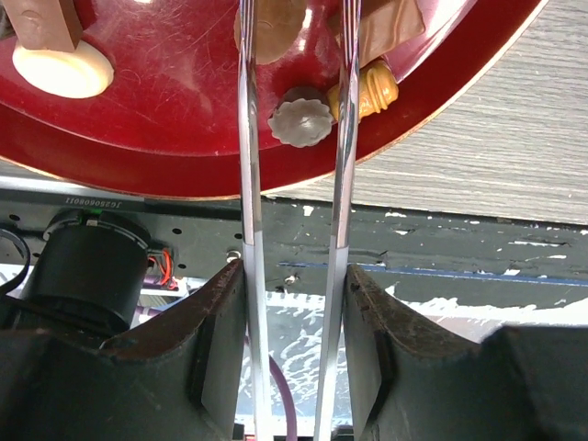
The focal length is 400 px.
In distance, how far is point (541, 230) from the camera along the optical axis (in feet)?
0.903

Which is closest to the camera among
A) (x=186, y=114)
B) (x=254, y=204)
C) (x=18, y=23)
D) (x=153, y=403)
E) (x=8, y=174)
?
(x=153, y=403)

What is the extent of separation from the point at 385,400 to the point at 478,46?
5.80 inches

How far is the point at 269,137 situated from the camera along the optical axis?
0.692 ft

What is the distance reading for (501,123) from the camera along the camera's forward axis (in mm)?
208

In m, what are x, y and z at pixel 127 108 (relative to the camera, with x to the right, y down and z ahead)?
(-0.084, -0.056, 0.200)

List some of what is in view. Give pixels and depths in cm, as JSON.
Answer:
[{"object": "red plate", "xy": [139, 138], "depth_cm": 21.4}]

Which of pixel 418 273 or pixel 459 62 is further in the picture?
pixel 418 273

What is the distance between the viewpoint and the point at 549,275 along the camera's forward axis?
316 mm

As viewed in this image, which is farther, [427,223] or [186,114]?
[427,223]

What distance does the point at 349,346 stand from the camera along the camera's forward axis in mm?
112

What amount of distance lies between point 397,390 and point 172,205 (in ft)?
0.726

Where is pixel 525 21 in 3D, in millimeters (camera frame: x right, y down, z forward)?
(84, -72, 142)

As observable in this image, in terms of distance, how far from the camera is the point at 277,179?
0.208 meters

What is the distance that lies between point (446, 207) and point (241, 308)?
181mm

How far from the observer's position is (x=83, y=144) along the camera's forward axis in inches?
8.33

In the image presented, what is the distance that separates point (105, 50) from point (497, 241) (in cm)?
27.0

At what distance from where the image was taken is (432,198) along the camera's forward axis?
0.252 meters
